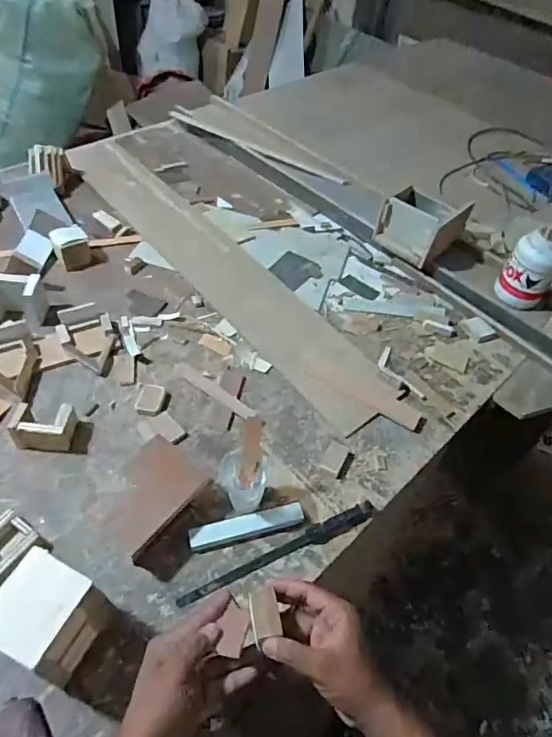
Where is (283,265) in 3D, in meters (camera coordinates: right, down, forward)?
(0.017, -0.232, 1.119)

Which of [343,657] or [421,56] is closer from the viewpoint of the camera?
[343,657]

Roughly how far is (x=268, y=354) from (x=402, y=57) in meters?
1.778

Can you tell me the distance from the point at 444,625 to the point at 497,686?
188 millimetres

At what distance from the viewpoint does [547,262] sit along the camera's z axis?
0.971 metres

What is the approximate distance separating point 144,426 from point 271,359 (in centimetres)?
25.9

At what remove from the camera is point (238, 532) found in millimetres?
702

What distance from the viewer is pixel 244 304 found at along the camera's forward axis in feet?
3.320

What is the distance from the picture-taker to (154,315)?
0.978m

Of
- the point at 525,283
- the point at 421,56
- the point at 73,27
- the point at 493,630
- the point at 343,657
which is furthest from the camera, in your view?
the point at 73,27

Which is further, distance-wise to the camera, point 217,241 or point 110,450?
point 217,241

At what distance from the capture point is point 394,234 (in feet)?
3.606

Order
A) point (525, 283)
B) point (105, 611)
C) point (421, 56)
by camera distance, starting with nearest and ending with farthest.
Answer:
point (105, 611)
point (525, 283)
point (421, 56)

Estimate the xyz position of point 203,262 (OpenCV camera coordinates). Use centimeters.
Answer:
(-15.7, -23.0, 107.4)

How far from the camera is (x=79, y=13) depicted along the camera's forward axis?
2.254 metres

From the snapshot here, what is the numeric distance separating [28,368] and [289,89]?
1.981 meters

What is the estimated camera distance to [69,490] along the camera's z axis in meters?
0.747

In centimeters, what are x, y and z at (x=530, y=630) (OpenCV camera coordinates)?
(73.4, 75.5, 143.3)

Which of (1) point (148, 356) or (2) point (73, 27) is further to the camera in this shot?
(2) point (73, 27)

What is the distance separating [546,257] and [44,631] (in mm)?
1014

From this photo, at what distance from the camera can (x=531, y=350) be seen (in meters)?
1.010

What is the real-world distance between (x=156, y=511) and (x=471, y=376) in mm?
634

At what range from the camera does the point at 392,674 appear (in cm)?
130.0
